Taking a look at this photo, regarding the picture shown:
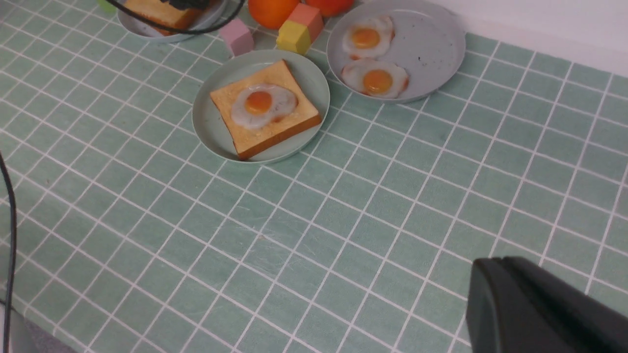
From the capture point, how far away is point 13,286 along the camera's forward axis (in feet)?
1.77

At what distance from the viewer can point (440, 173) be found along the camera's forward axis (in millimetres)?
534

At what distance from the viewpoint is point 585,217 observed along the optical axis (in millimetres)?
486

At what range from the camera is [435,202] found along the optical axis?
0.52 m

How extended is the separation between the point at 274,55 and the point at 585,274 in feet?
1.54

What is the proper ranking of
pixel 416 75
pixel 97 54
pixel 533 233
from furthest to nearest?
pixel 97 54 > pixel 416 75 > pixel 533 233

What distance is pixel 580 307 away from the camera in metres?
0.09

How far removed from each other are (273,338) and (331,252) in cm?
11.1

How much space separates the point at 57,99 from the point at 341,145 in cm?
44.6

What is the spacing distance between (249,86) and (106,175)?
22.7 centimetres

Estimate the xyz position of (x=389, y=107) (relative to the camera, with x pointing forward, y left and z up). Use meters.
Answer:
(0.590, -0.088, 0.103)

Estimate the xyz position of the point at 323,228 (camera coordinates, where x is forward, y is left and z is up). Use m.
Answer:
(0.521, 0.000, -0.052)

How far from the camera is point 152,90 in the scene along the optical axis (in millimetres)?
660

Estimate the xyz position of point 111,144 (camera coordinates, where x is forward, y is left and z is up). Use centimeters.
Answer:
(62.3, 29.5, 5.6)

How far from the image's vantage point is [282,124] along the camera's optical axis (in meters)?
0.57

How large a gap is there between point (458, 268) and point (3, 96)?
72.0 cm

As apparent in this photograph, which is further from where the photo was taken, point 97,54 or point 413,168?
point 97,54

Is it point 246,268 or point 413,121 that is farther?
point 413,121

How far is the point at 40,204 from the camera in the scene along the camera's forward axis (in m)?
0.59

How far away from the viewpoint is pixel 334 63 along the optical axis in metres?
0.62

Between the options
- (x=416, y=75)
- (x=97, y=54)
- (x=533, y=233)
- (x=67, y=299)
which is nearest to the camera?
(x=533, y=233)

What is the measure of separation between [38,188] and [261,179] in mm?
310
